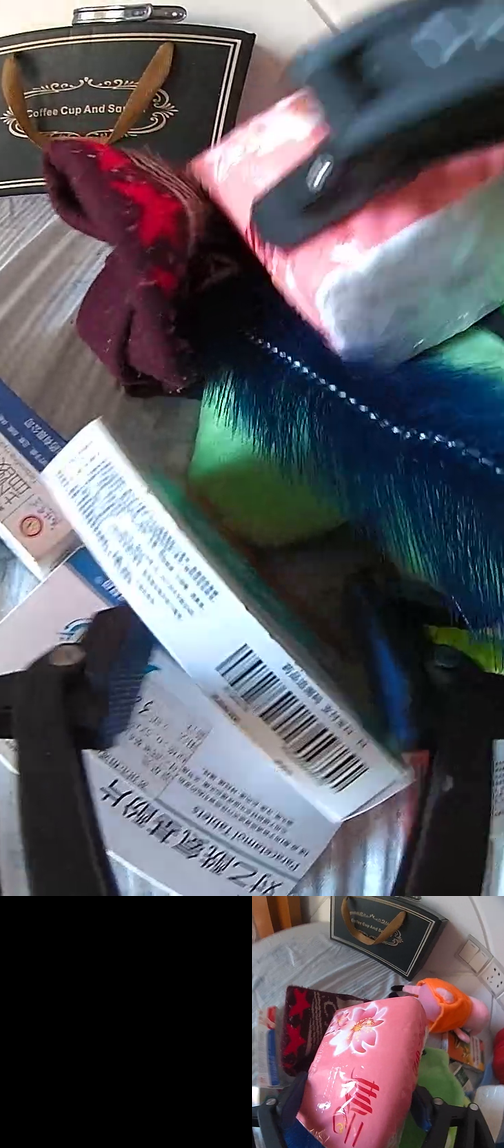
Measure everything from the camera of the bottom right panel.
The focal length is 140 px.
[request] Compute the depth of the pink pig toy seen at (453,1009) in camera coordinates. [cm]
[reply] 19 centimeters
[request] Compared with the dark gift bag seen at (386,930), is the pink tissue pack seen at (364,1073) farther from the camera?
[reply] no
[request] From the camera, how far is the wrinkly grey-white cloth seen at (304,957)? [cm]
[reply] 29 centimeters
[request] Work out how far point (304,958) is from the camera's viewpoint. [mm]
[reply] 292 millimeters
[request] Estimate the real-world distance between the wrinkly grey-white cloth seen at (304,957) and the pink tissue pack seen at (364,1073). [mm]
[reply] 344 millimeters
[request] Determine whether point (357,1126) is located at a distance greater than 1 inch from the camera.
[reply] yes
